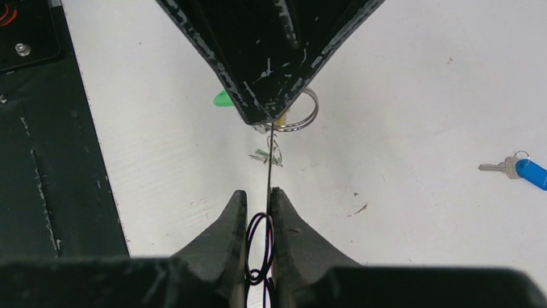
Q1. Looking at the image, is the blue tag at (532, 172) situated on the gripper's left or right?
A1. That's right.

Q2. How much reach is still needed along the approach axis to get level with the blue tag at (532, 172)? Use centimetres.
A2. Close to 14.4cm.

